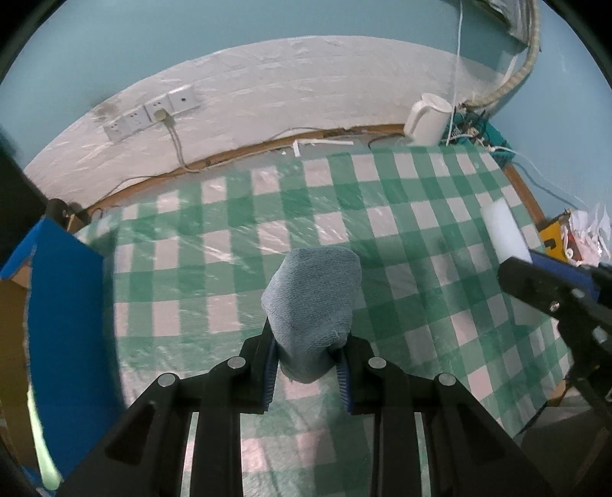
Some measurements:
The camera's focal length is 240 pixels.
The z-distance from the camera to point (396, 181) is 10.4 inches.
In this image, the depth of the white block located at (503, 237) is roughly 3.6 inches.
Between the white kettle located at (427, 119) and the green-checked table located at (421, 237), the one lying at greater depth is the white kettle.
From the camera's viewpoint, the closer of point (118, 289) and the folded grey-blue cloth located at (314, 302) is the folded grey-blue cloth located at (314, 302).
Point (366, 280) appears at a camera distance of 8.9 inches.
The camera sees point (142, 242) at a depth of 8.6 inches.
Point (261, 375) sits 2.9 inches from the camera.
